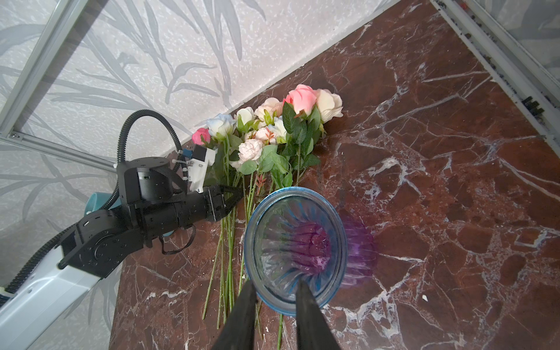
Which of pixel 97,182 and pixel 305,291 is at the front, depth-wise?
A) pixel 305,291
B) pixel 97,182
A
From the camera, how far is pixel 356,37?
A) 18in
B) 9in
A
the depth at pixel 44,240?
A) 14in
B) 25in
B
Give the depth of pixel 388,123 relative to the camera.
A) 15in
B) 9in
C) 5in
A
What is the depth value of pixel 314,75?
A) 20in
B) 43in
A
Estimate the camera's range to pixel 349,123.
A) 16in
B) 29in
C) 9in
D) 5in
A
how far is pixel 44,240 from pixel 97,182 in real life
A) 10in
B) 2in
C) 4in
A
